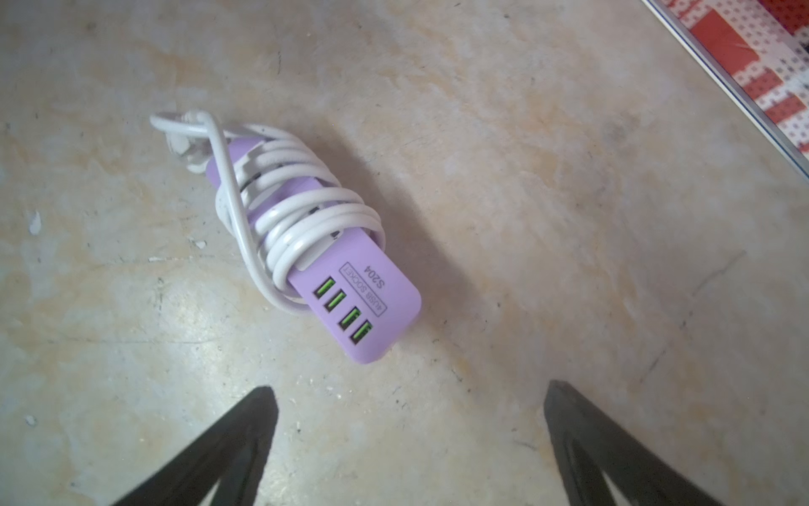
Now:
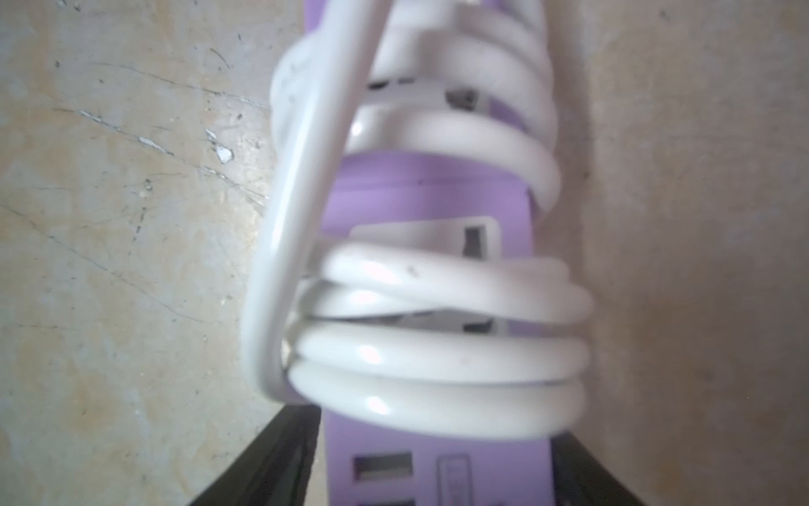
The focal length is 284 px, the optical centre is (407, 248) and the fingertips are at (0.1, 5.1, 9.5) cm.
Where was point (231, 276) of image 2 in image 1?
[224, 304]
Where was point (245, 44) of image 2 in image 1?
[196, 190]
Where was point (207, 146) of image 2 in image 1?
[190, 244]
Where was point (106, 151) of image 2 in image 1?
[129, 275]
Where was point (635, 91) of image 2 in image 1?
[381, 134]
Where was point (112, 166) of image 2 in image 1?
[135, 282]
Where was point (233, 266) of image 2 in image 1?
[224, 298]
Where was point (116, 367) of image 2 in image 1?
[165, 399]
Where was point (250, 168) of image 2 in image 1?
[218, 244]
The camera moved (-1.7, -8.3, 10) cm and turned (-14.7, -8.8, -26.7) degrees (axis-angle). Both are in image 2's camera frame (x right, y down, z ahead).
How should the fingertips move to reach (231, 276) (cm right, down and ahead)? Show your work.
Same point in image 1: (224, 304)
Lens distortion: small
Without the rotation = (224, 304) rotated by (14.7, 8.8, 26.7) degrees = (288, 159)
Shift in y = 159 - 276 = -117 px
Pixels from centre = 159 - 248 = -89 px
Depth = (focal length * move down - pixels from centre * move ahead) / shift = (284 * (-8.3) - (-89) * 10) / (-117) = (-2357.2 - (-890)) / (-117) = -1467.2 / (-117) = 12.5 cm
Right of the camera ≈ -7.8 cm
Down from the camera ≈ 1.1 cm
Offset = (right, down, depth) - fingertips = (-7.8, 1.1, 12.5) - (0.1, 5.1, 9.5) = (-7.9, -4.0, 3.0) cm
Would the fingertips close on that exact spot? no
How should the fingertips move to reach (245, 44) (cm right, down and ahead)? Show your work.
Same point in image 1: (196, 190)
Lens distortion: small
Without the rotation = (196, 190) rotated by (14.7, 8.8, 26.7) degrees = (299, 34)
Shift in x = 299 - 245 = 54 px
Pixels from centre = 299 - 407 = -108 px
Depth = (focal length * move right - pixels from centre * move ahead) / shift = (284 * (-1.7) - (-108) * 10) / 54 = (-482.8 - (-1080)) / 54 = 597.2 / 54 = 11.1 cm
Right of the camera ≈ -6.4 cm
Down from the camera ≈ -7.5 cm
Offset = (right, down, depth) - fingertips = (-6.4, -7.5, 11.1) - (0.1, 5.1, 9.5) = (-6.5, -12.6, 1.6) cm
Would the fingertips close on that exact spot? no
